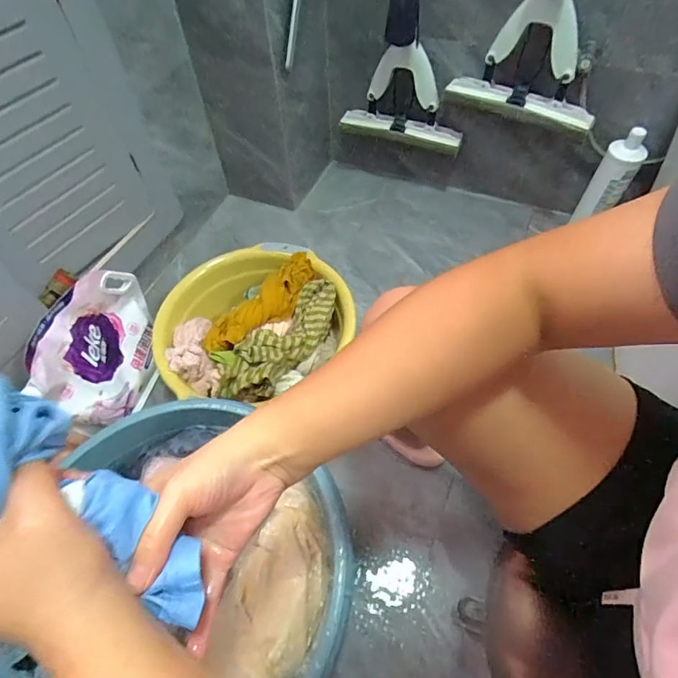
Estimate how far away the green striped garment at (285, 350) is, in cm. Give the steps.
Edge pixels: (216, 394), (335, 305)
Real size ≈ 26.1 cm
Size in pixels = √((335 - 216)² + (394 - 305)²) = 149 px
Focal length ≈ 430 px
Depth = focal length × real size / size in pixels = 430 × 26.1 / 149 = 75.3 cm
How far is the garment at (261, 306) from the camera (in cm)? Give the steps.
Edge pixels: (206, 352), (311, 263)
Real size ≈ 25.2 cm
Size in pixels = √((311 - 206)² + (352 - 263)²) = 138 px
Depth = focal length × real size / size in pixels = 430 × 25.2 / 138 = 78.5 cm
